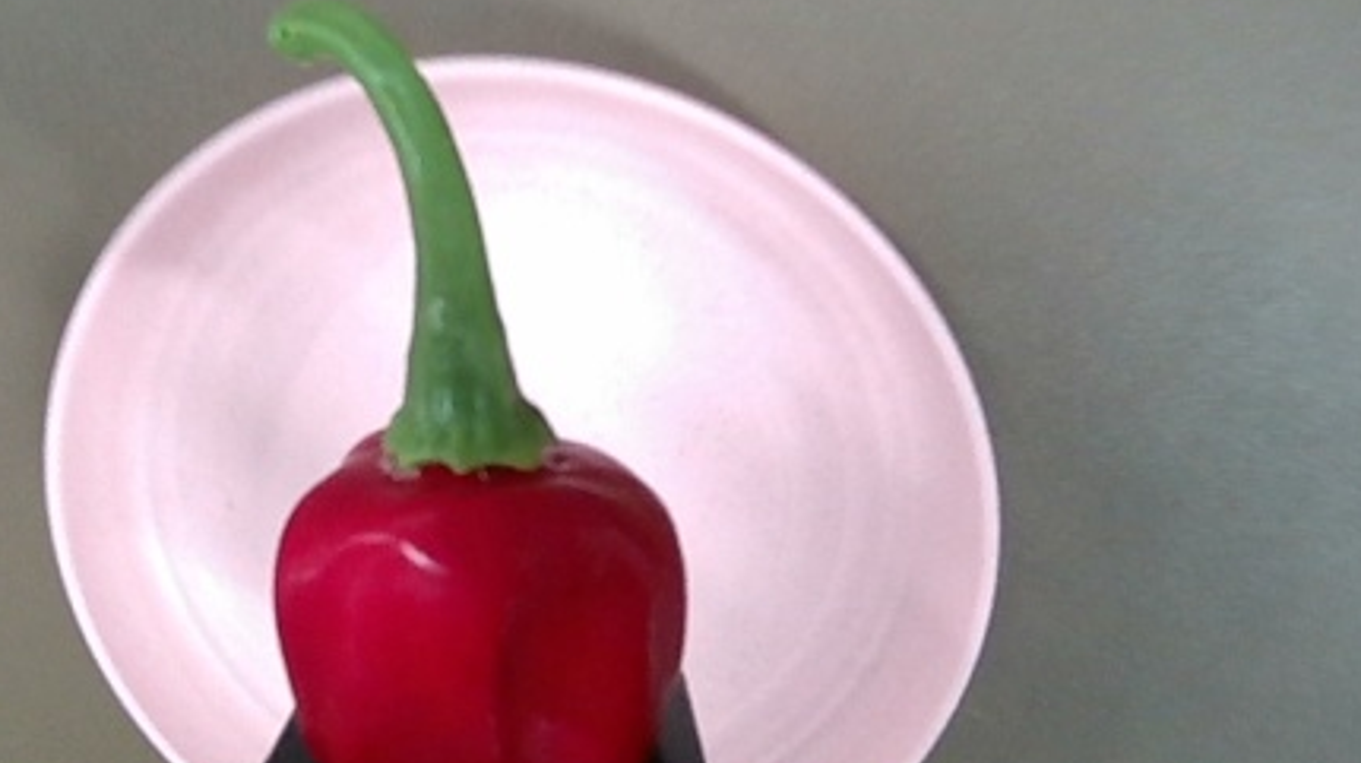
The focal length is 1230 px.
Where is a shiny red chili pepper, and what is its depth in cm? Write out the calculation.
Position in the image: (479, 574)
Opposite edges: (285, 532), (672, 530)
Size in pixels = √((672 − 285)² + (532 − 530)²) = 387 px
True size ≈ 3.8 cm
Depth = focal length × true size ÷ size in pixels = 1230 × 3.8 ÷ 387 = 12.1 cm
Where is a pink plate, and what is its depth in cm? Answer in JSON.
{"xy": [716, 327], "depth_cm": 25.5}
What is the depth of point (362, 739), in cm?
11.7
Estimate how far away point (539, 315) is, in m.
0.259
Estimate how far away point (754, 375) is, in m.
0.257
